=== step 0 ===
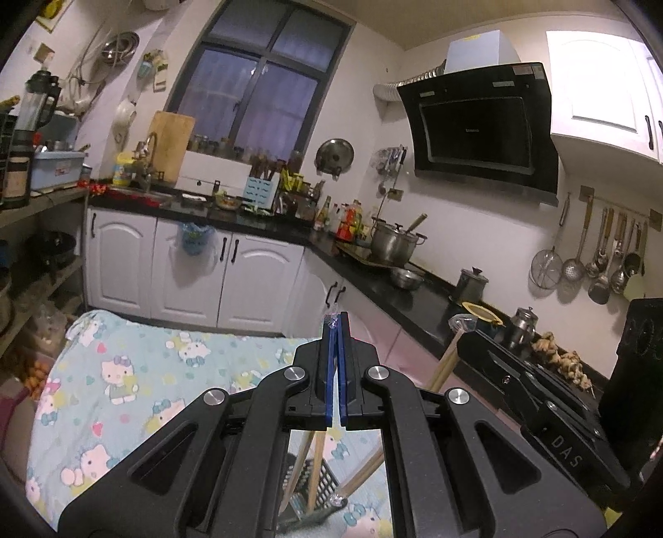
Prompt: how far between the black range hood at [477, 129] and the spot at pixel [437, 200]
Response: about 0.520 m

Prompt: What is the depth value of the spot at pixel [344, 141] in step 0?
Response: about 1.801 m

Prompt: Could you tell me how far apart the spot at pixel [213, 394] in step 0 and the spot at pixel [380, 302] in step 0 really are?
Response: about 0.788 m

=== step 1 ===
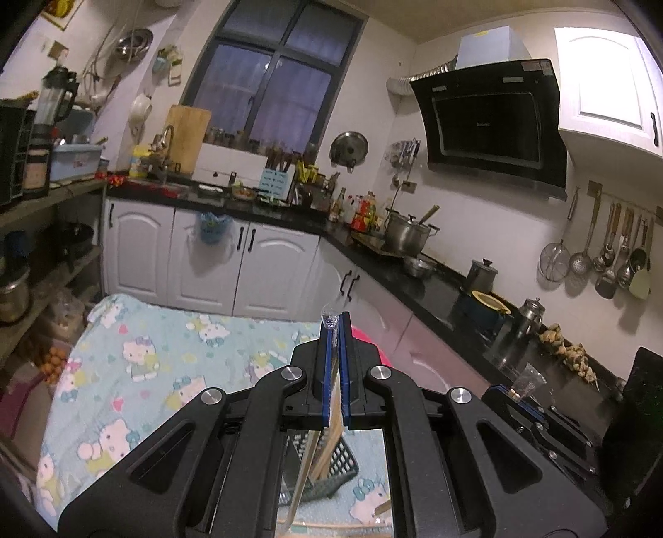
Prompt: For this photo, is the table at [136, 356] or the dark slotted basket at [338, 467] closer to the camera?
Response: the dark slotted basket

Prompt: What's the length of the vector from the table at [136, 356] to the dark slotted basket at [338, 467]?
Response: about 0.436 m

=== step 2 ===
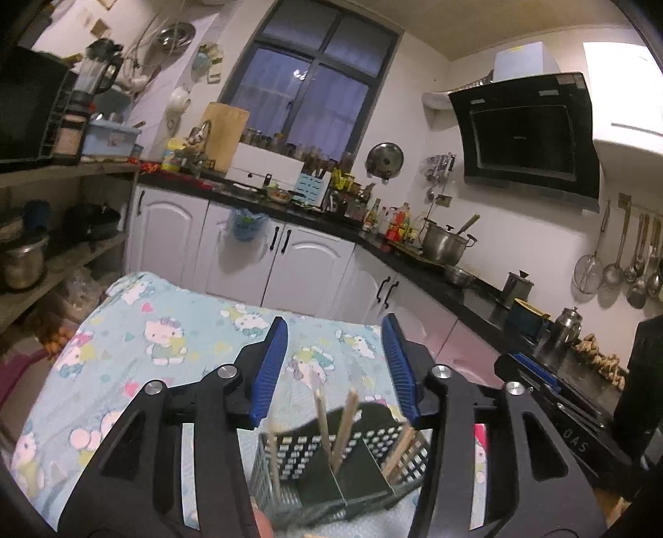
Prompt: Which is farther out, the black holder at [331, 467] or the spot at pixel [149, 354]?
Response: the spot at pixel [149, 354]

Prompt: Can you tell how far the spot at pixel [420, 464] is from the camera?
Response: about 0.203 m

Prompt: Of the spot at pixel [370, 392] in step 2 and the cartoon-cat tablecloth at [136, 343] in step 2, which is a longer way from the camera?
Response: the spot at pixel [370, 392] in step 2

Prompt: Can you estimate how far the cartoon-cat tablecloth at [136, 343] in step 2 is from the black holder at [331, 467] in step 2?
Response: about 0.362 m

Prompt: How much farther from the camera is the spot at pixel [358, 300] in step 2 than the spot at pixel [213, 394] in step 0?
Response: 1.220 m

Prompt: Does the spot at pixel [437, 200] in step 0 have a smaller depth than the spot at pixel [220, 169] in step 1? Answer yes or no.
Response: yes

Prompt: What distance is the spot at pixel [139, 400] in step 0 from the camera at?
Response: about 0.318 m

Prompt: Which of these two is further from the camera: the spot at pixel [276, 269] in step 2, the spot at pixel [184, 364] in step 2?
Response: the spot at pixel [276, 269] in step 2

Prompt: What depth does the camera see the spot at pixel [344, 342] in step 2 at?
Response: about 0.595 m

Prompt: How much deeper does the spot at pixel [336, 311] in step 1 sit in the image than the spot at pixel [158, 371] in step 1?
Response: about 0.814 m

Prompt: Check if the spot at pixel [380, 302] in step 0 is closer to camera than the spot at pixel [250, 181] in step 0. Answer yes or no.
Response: yes

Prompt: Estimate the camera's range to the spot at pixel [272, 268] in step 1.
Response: about 1.421 m

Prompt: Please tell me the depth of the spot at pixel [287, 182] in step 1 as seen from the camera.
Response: about 1.790 m

